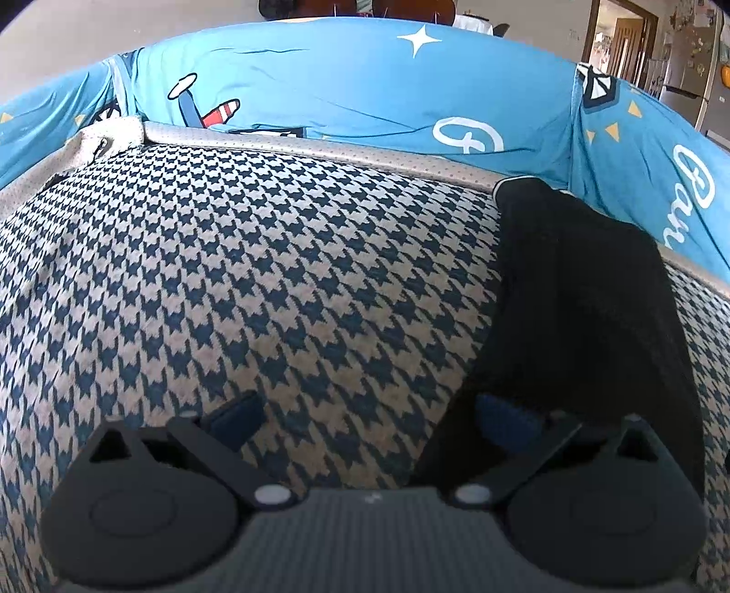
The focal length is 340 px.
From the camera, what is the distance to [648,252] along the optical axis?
225 millimetres

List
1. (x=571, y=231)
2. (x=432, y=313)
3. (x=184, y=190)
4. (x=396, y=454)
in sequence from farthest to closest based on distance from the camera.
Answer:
(x=184, y=190) → (x=571, y=231) → (x=432, y=313) → (x=396, y=454)

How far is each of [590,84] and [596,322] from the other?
0.282 metres

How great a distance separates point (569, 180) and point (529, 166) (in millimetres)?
47

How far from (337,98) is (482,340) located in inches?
12.74

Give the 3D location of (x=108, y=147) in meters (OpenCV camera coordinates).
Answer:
(-0.411, -0.260, 0.359)

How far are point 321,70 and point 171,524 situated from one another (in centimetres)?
43.3

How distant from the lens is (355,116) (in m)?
0.343

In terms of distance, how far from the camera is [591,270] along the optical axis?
0.207 meters

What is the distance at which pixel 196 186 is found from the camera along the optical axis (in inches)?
11.23

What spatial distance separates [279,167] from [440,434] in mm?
296

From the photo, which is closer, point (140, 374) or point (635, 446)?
point (635, 446)

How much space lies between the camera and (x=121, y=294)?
0.614 feet

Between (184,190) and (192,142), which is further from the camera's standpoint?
(192,142)

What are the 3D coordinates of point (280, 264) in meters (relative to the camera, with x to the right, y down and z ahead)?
(-0.061, -0.033, 0.219)

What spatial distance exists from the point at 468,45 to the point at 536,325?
0.320 m

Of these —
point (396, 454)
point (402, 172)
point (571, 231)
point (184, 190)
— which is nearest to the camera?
point (396, 454)

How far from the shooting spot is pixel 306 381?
16.3 centimetres

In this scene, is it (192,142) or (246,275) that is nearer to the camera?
(246,275)

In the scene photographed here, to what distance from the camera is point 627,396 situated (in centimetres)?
14.8

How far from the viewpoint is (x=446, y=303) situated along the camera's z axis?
0.670 ft

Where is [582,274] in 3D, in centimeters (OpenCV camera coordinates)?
(14.6, -2.8, 20.3)

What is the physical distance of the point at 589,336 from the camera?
16.8 centimetres
